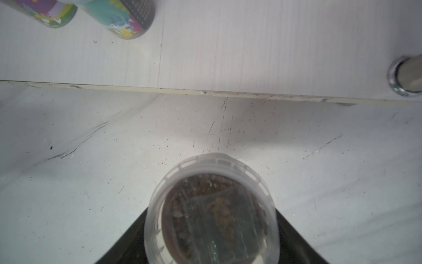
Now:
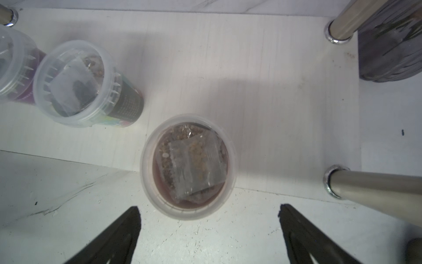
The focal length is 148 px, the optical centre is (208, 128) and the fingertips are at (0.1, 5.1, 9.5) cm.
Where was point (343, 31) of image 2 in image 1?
out of view
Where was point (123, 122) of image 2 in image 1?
[133, 23]
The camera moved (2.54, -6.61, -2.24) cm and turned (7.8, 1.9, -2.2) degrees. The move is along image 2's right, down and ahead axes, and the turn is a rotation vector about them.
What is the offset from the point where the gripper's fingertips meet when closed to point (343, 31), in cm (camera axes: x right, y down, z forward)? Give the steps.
Match in image 1: out of view, so can't triangulate
Depth ≈ 15.9 cm
Right of the camera ≈ 14.6 cm
Down from the camera ≈ -9.8 cm
From the fingertips = (right, down, depth) - fingertips = (14.6, -9.8, 15.9) - (0.1, 5.1, 9.5) = (14.5, -14.9, 6.4) cm
Would the fingertips close on that exact spot? no
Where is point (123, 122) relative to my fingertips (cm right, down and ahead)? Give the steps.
Match in image 1: (133, 23)
Lens distortion: small
With the camera's turn undone = (133, 23) rotated by (-7.8, -1.9, 2.2) degrees = (137, 47)
Disparity in y = 47 - 122 = -75 px
Pixels from centre = 47 - 128 = -81 px
Depth = (focal length * move down - pixels from centre * move ahead) / disparity = (148 * (-6.61) - (-81) * (-2.24)) / (-75) = (-978.28 - 181.44) / (-75) = -1159.72 / (-75) = 15.5 cm
Right of the camera = (x - centre x) * depth / focal length = (123 - 208) * 15.5 / 148 = -8.9 cm
Down from the camera = (y - centre y) * depth / focal length = (122 - 128) * 15.5 / 148 = -0.6 cm
From the fingertips = (right, down, depth) - fingertips = (-8.9, -0.6, 15.5) - (0.1, 5.1, 9.5) = (-9.0, -5.7, 6.0) cm
Would the fingertips close on that exact spot? no
